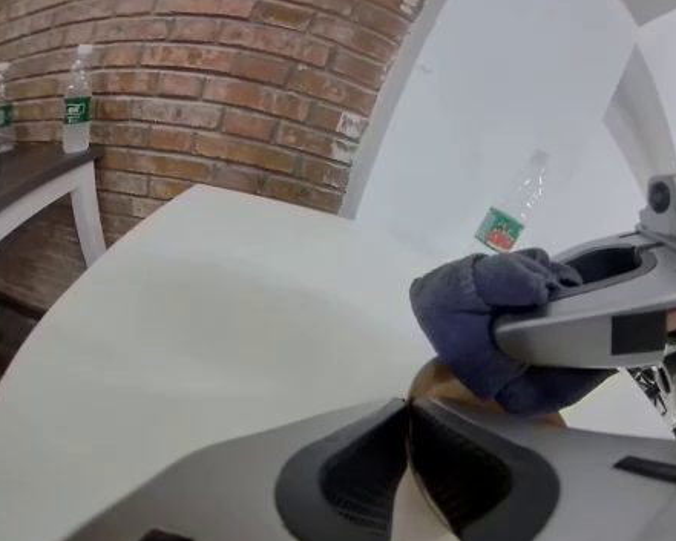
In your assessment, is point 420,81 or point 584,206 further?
point 584,206

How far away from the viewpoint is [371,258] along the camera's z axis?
11.74 inches

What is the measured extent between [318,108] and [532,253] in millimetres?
496

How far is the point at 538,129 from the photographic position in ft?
0.915

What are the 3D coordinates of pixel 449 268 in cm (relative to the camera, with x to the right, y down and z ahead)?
(4.8, -0.1, 9.2)

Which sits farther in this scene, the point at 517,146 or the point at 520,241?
the point at 520,241

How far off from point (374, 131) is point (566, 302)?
41.4 cm

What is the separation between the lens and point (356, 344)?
17.8 centimetres

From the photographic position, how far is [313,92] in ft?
1.362

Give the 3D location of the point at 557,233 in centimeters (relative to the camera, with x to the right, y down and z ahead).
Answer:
(74.6, -14.6, 57.0)

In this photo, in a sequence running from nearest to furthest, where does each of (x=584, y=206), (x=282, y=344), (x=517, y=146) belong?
1. (x=282, y=344)
2. (x=517, y=146)
3. (x=584, y=206)

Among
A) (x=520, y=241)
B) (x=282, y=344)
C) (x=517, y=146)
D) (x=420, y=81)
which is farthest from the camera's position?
(x=520, y=241)

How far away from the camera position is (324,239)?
0.301 m

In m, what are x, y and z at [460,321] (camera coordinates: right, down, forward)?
(0.053, 0.022, 0.090)

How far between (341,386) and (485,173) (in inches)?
15.76

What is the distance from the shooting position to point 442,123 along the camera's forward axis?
0.963 feet

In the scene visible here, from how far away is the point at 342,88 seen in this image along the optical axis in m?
0.411

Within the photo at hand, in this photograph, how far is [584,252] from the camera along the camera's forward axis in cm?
8.3

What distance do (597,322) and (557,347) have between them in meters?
0.020

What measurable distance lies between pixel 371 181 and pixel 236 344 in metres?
0.296

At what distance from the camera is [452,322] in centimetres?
9.1

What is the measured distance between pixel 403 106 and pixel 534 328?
1.114 feet
